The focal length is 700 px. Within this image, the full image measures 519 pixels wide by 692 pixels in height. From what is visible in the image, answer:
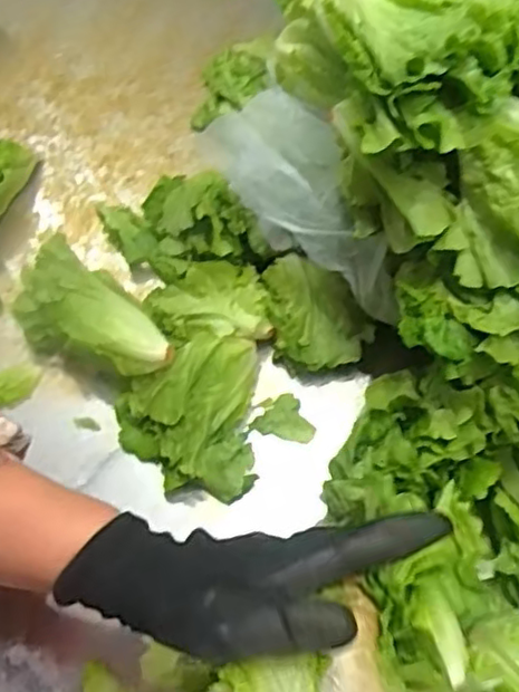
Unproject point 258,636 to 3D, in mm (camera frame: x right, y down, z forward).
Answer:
(-1, 124, 326)

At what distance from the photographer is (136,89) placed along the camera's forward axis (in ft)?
2.207

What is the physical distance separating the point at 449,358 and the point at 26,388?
323 millimetres

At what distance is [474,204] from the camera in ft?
1.327

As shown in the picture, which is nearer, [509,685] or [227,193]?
[509,685]

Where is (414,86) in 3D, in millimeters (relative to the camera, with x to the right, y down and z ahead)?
(85, -142, 365)

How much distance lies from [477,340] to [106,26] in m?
0.540

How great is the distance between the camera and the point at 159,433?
519 millimetres

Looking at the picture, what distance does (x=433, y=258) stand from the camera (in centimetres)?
42.6

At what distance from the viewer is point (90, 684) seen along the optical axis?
1.536 feet

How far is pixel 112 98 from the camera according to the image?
0.666 meters

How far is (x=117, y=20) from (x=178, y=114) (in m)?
0.163

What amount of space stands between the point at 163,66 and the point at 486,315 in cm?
45.1

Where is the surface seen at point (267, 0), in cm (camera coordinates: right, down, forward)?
(0.9, -37.6, 71.7)

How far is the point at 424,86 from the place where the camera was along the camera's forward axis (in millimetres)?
364

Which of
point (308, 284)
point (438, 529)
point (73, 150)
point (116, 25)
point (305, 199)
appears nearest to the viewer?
point (438, 529)

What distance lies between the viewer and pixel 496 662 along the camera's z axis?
1.486 feet

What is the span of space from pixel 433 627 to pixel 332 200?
26.3 centimetres

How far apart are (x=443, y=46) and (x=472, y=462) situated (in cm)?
26.2

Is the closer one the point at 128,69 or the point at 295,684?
the point at 295,684

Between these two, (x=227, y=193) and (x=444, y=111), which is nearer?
(x=444, y=111)

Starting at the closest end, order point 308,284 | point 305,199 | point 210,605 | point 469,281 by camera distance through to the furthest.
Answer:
point 210,605 < point 469,281 < point 305,199 < point 308,284

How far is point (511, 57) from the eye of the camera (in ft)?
1.213
